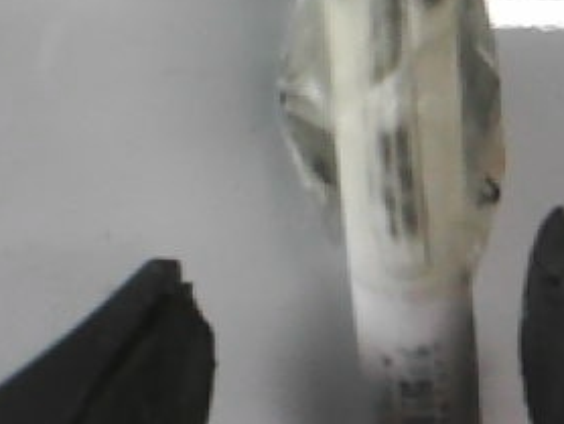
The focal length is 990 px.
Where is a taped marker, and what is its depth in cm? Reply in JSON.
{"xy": [390, 151], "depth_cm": 10.8}
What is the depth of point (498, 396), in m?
0.146
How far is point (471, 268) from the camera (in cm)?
11.4
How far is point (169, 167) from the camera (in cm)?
13.7
